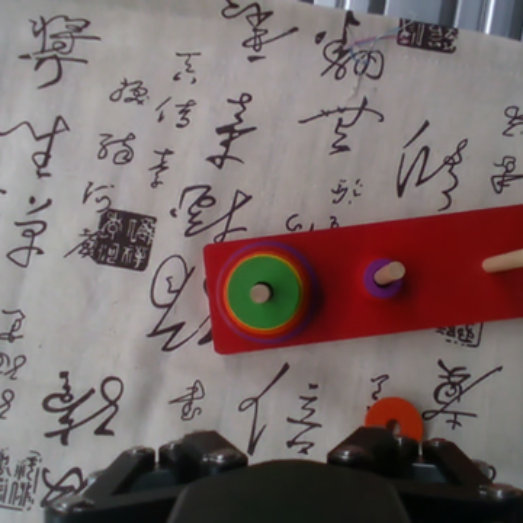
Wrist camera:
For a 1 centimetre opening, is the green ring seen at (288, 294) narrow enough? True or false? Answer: False
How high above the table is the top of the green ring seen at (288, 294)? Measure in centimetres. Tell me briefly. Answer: It reaches 4.2 centimetres.
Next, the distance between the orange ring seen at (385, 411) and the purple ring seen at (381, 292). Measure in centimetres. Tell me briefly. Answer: That's roughly 6.3 centimetres.
